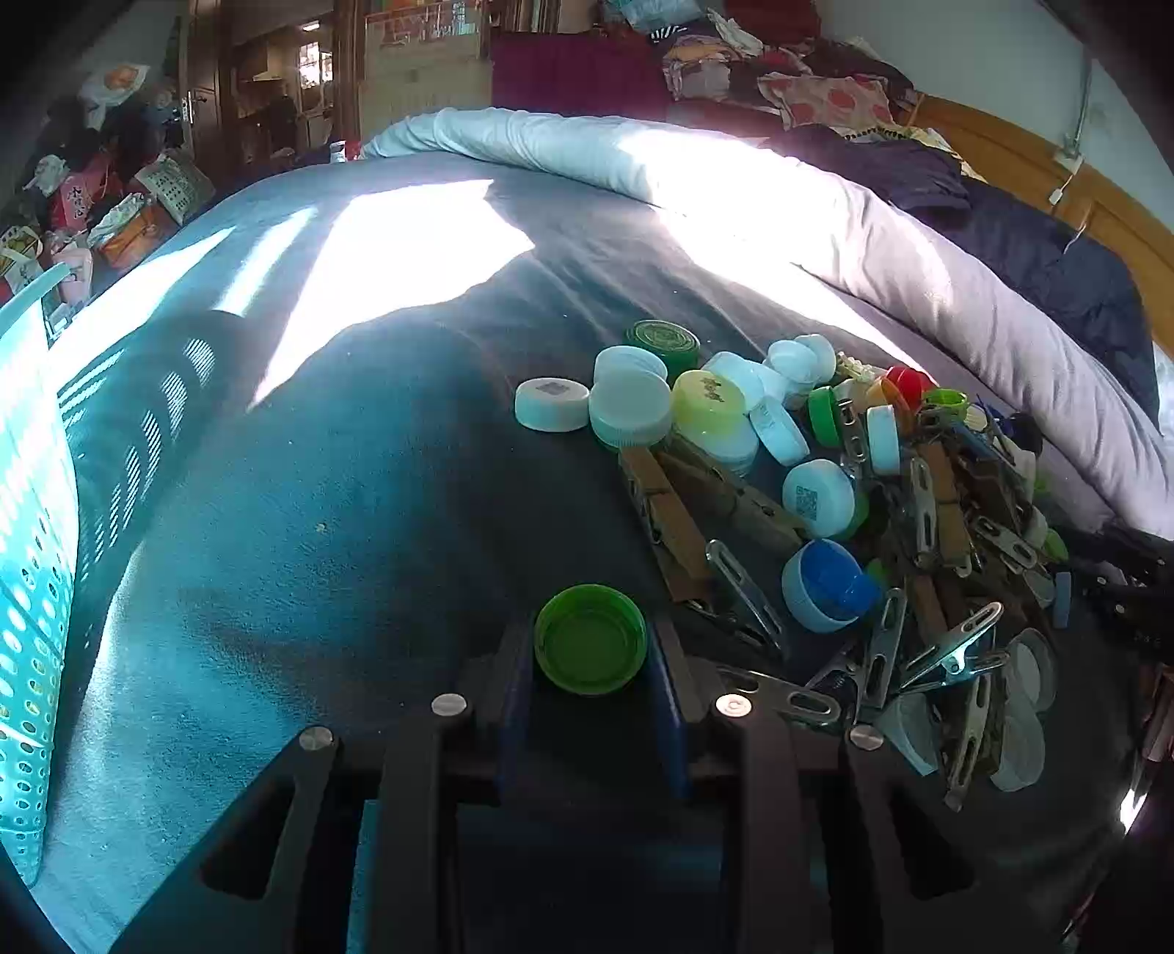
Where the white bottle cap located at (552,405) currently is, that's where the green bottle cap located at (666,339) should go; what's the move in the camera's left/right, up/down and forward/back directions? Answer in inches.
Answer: Left by 2.1 inches, down by 1.8 inches, back by 1.9 inches.
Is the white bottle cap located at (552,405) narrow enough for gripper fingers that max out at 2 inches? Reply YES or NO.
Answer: YES.
